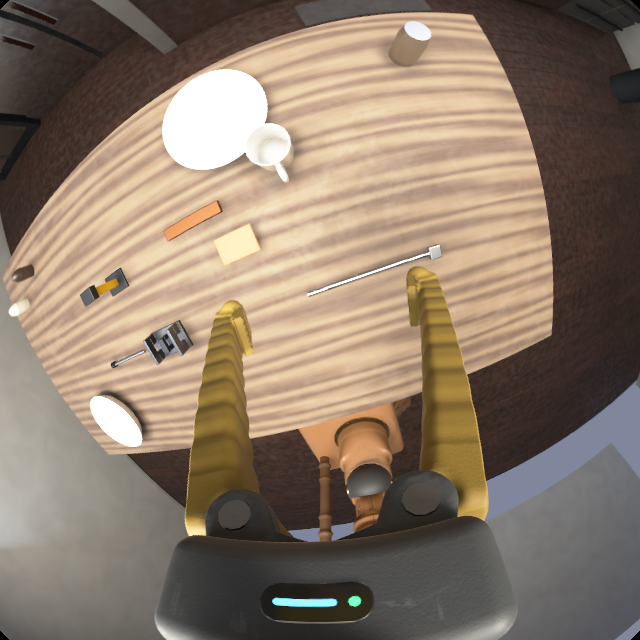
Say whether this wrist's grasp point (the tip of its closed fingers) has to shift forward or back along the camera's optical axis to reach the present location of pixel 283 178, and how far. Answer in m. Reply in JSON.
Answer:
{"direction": "forward", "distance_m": 0.225}

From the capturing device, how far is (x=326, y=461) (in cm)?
96.0

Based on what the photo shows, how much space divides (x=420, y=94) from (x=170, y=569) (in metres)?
0.745

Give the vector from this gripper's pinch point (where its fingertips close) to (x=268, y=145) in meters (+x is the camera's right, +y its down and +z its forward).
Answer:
(-0.117, -0.363, 0.256)

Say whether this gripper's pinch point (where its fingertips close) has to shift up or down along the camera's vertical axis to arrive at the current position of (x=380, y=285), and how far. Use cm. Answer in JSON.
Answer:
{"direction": "up", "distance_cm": 6.7}

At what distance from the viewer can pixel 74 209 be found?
51.8 cm

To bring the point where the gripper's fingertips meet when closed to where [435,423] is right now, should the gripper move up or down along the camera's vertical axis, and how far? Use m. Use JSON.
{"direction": "down", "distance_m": 0.046}

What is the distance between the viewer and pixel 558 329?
154.9 cm

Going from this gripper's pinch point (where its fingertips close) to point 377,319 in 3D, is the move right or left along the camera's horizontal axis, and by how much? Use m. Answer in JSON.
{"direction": "right", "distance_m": 0.137}

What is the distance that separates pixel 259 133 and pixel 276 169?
87 millimetres

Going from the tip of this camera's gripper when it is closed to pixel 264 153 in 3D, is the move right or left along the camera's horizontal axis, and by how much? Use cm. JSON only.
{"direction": "left", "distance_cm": 12.5}

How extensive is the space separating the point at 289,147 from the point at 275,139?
0.351ft

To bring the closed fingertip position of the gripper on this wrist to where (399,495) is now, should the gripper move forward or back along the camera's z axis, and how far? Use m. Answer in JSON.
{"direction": "back", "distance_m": 0.182}

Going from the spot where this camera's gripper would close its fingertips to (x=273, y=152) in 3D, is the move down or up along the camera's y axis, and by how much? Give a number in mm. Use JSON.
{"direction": "up", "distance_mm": 347}

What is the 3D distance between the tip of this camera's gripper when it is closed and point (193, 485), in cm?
18.5

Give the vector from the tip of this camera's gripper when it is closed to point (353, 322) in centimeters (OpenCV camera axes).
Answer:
(7.7, 2.0, 42.5)

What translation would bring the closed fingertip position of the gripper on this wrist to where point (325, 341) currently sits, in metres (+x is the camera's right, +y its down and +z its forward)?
(0.009, 0.068, 0.446)

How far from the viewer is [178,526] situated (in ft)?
7.532

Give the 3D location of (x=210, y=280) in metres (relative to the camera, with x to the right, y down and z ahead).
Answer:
(-0.268, -0.097, 0.616)

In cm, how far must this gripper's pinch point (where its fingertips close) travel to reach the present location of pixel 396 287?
43.2
